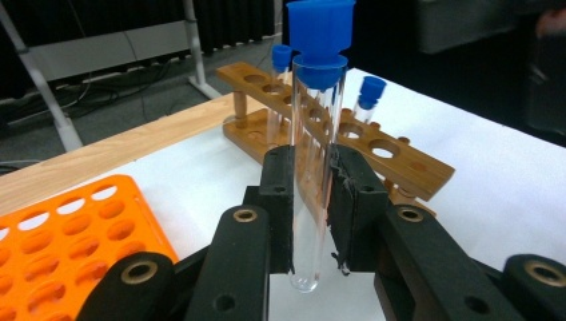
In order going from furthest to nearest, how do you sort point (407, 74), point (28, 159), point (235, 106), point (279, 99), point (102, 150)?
point (28, 159), point (407, 74), point (102, 150), point (235, 106), point (279, 99)

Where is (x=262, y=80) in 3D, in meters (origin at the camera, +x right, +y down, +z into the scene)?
(-0.021, -0.082, 0.297)

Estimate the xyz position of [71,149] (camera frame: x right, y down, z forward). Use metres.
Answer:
(-0.940, -0.053, 1.277)

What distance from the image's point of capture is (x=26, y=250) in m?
0.18

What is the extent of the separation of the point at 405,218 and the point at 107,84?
84.07 inches

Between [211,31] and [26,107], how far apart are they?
1.25 metres

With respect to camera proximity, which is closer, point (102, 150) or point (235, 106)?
point (235, 106)

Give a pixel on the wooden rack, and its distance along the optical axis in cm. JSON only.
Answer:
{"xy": [393, 161], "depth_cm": 19.6}

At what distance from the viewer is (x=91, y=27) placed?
1575 mm

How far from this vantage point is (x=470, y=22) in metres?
0.13

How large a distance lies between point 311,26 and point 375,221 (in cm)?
5.0

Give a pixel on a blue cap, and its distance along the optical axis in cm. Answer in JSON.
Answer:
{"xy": [321, 30], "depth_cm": 5.7}

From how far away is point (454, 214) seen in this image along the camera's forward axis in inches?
10.72

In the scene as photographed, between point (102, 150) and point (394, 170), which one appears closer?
point (394, 170)

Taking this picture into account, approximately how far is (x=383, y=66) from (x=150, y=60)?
63.57 inches

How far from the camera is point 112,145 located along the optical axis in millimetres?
374

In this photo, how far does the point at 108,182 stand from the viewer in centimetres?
22.7

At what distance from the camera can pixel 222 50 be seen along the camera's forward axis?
7.601ft

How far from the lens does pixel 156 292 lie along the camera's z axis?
0.05 metres
